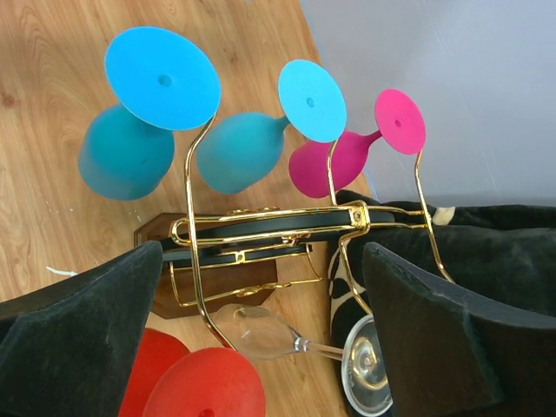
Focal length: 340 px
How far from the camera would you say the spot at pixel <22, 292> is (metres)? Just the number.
0.356

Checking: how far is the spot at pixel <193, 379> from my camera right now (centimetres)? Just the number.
18.8

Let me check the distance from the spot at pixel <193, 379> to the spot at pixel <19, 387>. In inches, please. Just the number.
5.3

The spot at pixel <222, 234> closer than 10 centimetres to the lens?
Nope.

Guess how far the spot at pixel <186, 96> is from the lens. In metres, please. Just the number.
0.228

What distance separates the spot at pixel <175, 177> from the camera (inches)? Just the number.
19.3

